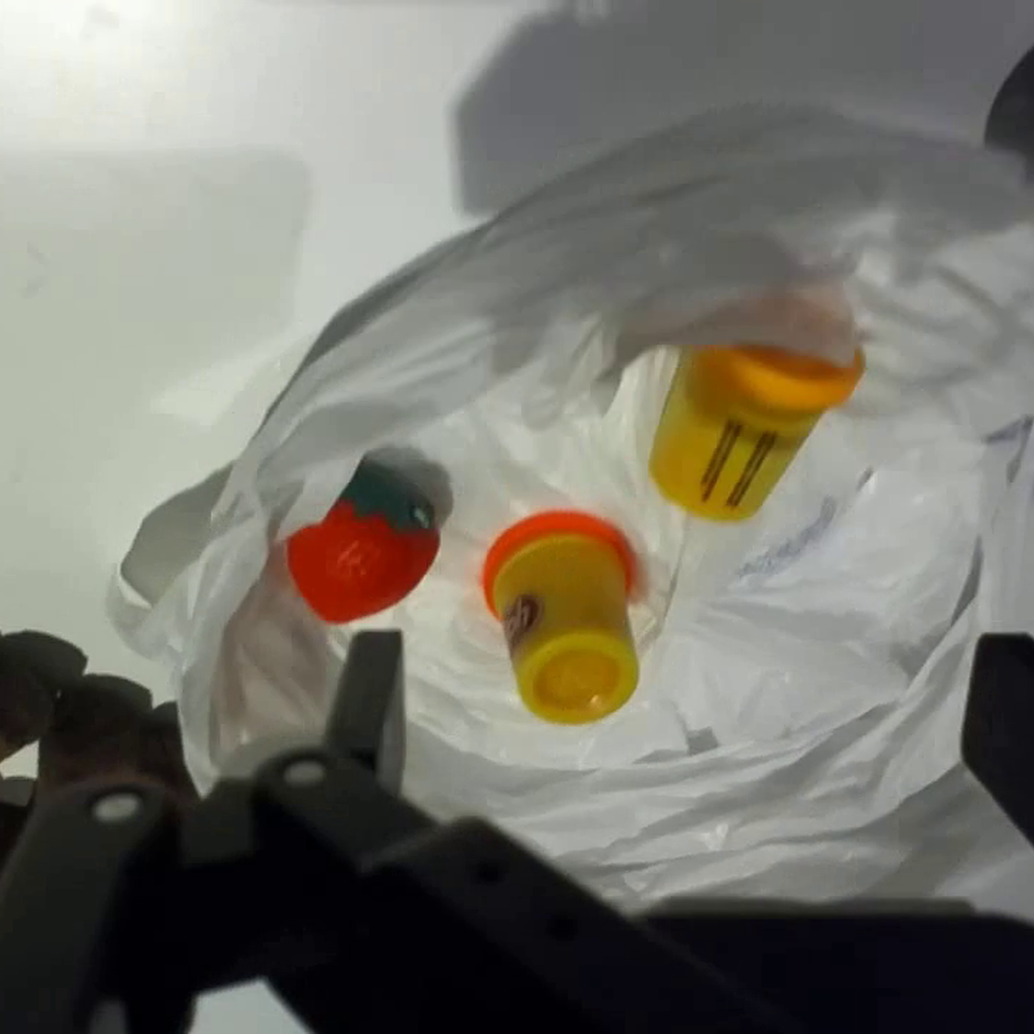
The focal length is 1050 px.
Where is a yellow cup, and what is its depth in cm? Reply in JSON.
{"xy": [560, 557], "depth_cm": 33.9}
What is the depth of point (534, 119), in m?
0.279
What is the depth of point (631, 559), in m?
0.357
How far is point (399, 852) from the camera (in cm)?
9.4
